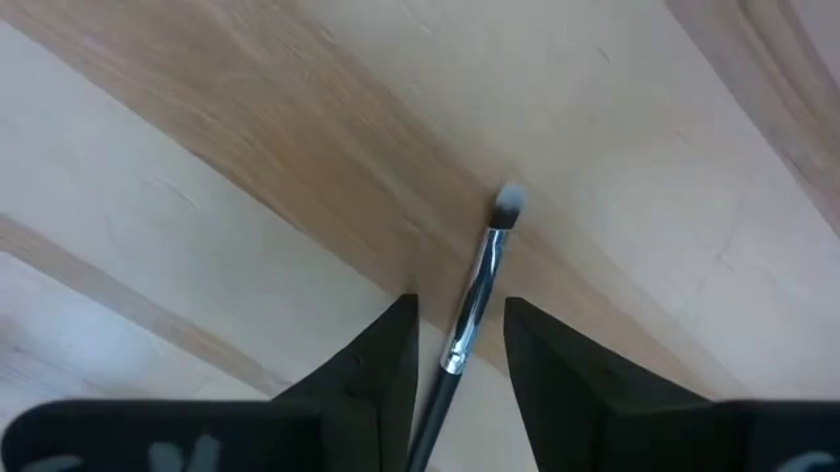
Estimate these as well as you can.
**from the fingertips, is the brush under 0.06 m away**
Yep

